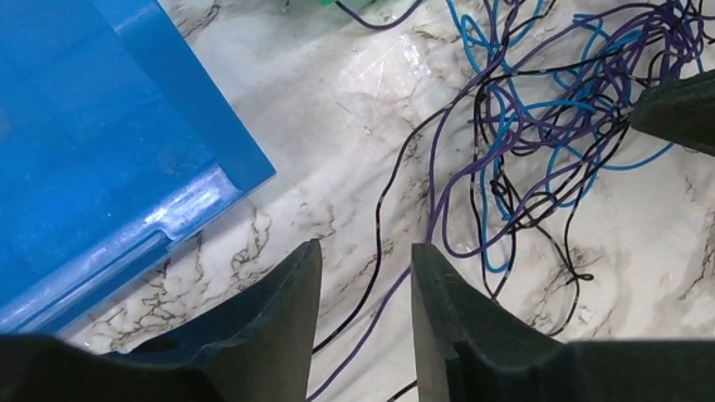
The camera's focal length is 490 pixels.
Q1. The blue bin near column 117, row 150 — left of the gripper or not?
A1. yes

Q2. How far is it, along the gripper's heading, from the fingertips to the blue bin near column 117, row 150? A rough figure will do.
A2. Something like 6 cm.

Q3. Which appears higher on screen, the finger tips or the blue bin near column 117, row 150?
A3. In the picture, the blue bin near column 117, row 150 appears higher than the finger tips.

